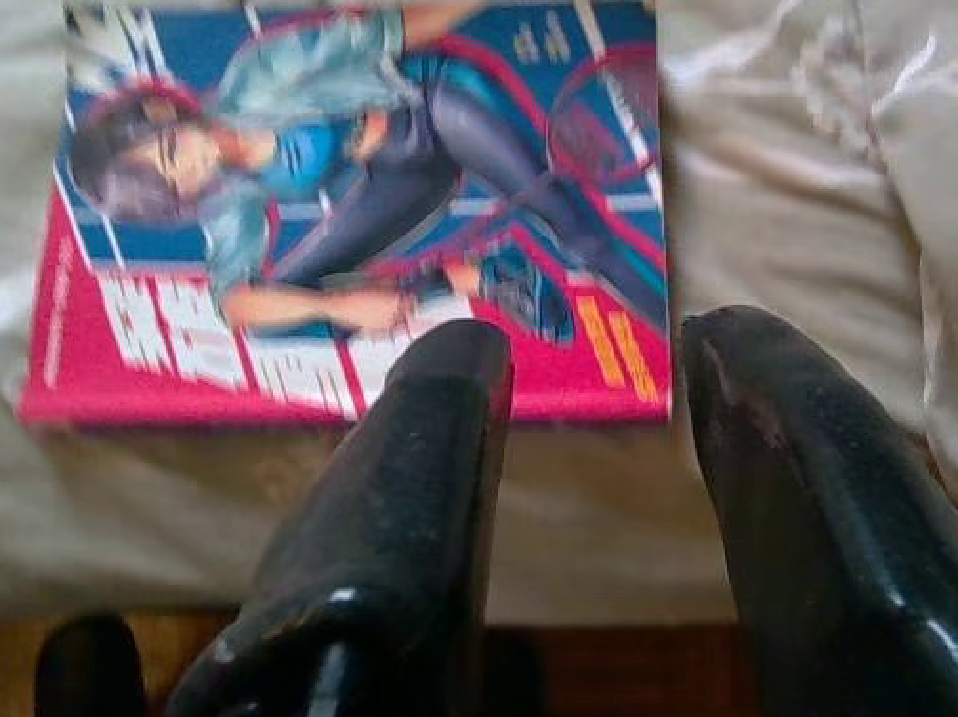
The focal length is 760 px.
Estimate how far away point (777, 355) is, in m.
0.078
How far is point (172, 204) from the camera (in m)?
0.258
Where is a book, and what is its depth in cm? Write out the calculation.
Pixel: (292, 187)
Edges: (49, 212), (662, 209)
Span in the image = √((662 − 49)² + (212 − 209)²) = 613 px
True span ≈ 20.6 cm
Distance = focal length × true span ÷ span in the image = 760 × 20.6 ÷ 613 = 25.5 cm
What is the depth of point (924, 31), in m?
0.243
